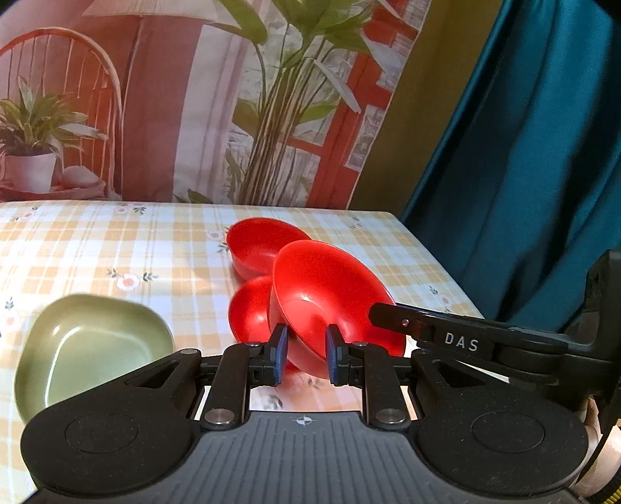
Is pixel (197, 282) further away from the camera than pixel (391, 249)?
[1] Yes
[2] No
2
Which is the more faraway one, pixel (304, 130) or pixel (181, 382)?
[1] pixel (181, 382)
[2] pixel (304, 130)
2
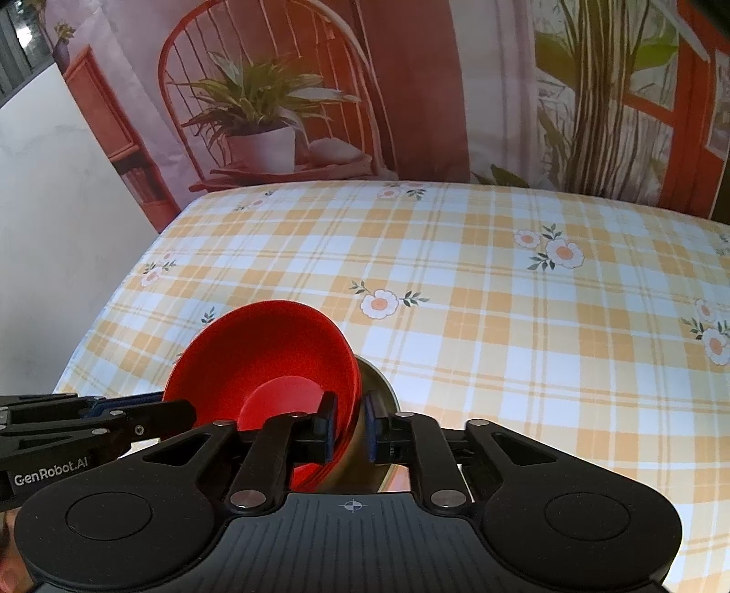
Is pixel (148, 206) further away from the camera than pixel (401, 135)?
[1] Yes
[2] No
1
Which is the more faraway one, pixel (204, 581) or pixel (391, 204)?
[1] pixel (391, 204)
[2] pixel (204, 581)
1
